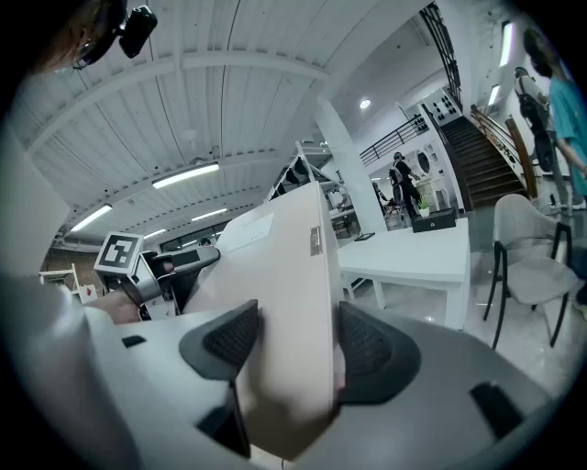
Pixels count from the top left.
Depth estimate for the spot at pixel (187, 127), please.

approx. 1.37 meters

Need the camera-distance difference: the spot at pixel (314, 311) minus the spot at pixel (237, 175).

approx. -3.30 meters

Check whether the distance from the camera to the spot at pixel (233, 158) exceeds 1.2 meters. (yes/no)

yes

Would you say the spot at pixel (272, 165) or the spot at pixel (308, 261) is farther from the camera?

the spot at pixel (272, 165)

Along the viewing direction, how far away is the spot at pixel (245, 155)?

approx. 2.65 meters

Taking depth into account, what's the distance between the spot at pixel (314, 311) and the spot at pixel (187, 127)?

approx. 2.59 meters

